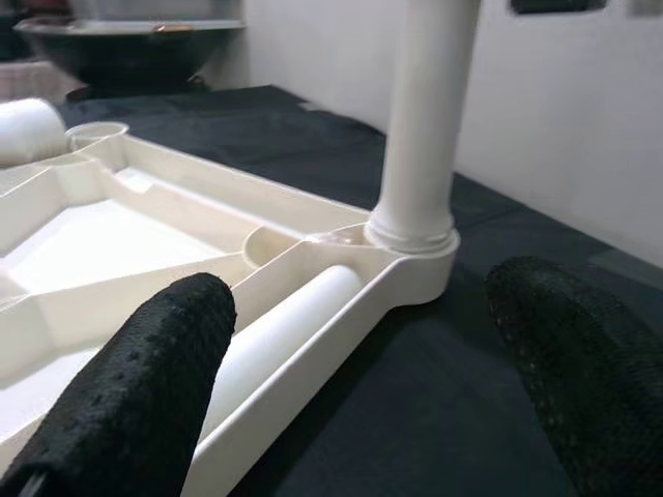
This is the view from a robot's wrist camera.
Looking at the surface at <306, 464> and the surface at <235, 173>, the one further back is the surface at <235, 173>.
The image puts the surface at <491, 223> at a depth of thirty-eight centimetres.
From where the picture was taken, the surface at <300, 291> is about twenty-three centimetres away.
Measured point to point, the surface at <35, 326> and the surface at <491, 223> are thirty-five centimetres apart.
